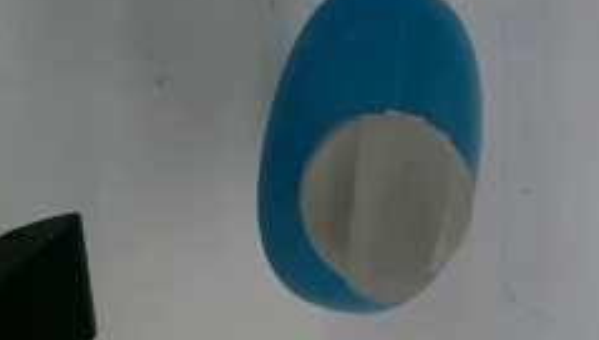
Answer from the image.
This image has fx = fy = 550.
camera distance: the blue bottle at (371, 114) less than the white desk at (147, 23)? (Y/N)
Y
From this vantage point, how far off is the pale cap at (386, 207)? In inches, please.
Depth: 3.9 inches.
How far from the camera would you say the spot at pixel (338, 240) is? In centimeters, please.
I'd estimate 10.4 centimeters.
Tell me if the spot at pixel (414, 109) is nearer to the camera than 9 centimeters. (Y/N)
N
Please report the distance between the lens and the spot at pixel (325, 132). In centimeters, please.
About 11.4 centimeters.
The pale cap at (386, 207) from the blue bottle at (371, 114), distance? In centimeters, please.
Around 1.8 centimeters, point to point.
